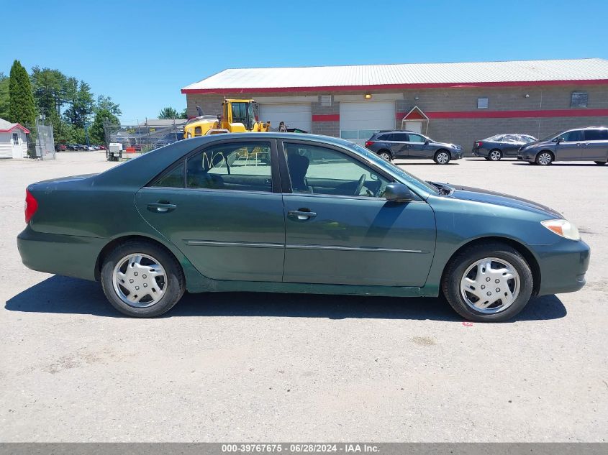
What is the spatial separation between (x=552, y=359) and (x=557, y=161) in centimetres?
2190

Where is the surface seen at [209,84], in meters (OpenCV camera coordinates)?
(-6.67, -10.06, 34.12)

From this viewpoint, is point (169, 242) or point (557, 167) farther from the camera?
point (557, 167)

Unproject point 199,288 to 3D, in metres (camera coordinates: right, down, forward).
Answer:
(-0.92, 0.54, 4.27)

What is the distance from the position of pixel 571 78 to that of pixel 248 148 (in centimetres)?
3372

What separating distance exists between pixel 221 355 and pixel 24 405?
1.26 m

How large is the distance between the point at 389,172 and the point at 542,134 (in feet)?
107

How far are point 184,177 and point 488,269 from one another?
8.94ft

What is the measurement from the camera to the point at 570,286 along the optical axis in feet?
13.5

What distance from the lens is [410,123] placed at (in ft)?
108

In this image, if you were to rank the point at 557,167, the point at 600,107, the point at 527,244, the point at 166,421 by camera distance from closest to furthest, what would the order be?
the point at 166,421 → the point at 527,244 → the point at 557,167 → the point at 600,107

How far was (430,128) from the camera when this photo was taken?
108ft

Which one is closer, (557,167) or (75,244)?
(75,244)

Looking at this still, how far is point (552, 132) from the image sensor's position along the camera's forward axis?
31859mm

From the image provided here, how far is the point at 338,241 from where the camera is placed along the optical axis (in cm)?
404

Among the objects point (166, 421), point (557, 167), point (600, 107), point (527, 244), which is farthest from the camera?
point (600, 107)

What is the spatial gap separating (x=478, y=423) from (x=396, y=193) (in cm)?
187

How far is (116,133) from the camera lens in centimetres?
3838

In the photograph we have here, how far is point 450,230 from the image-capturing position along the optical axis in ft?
13.1

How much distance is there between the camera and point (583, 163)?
24.0 meters

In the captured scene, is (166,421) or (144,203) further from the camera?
(144,203)

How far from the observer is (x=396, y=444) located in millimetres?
2568

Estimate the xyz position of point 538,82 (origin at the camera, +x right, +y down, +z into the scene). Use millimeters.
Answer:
(15088, -9349, 31234)
